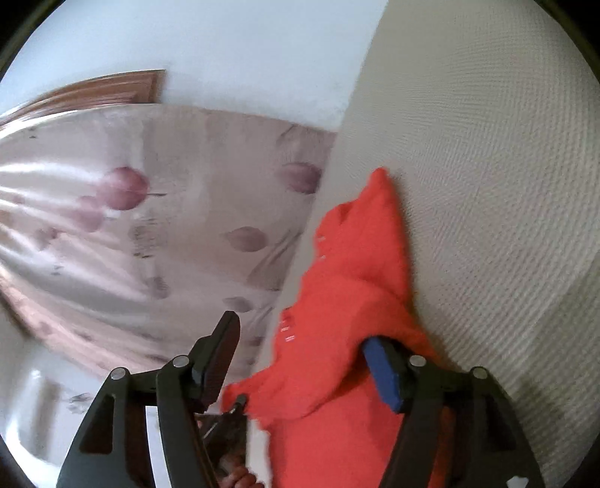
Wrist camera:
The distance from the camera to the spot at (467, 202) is 3.7 inches.
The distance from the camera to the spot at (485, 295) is 3.0 inches.
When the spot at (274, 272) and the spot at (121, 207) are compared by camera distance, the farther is the spot at (274, 272).
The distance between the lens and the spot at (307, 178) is 15.5 inches.
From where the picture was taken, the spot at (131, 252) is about 15.1 inches away.
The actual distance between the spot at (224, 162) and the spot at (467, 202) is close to 14.3 inches.
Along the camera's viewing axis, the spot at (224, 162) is 14.0 inches out.
